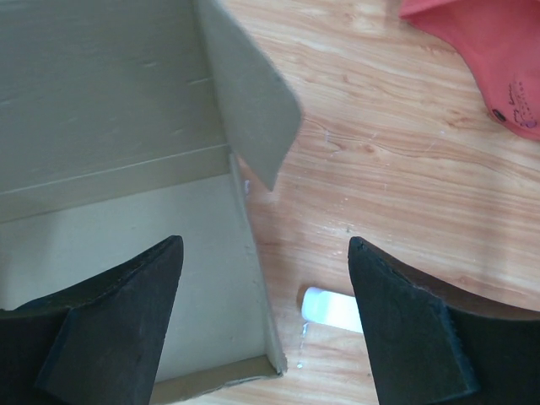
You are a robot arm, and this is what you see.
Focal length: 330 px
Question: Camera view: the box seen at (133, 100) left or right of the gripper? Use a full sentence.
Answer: To center on the box seen at (133, 100), the arm must translate left.

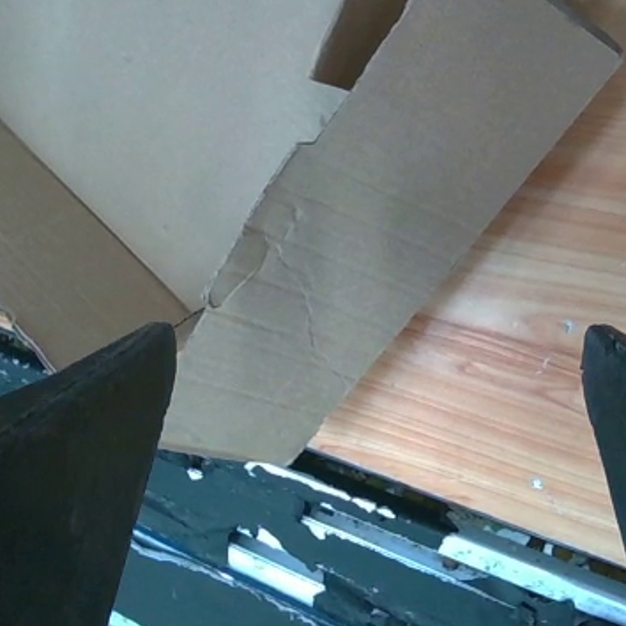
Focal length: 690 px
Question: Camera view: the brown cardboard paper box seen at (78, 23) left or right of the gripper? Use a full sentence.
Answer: To center on the brown cardboard paper box seen at (78, 23), the arm must translate left.

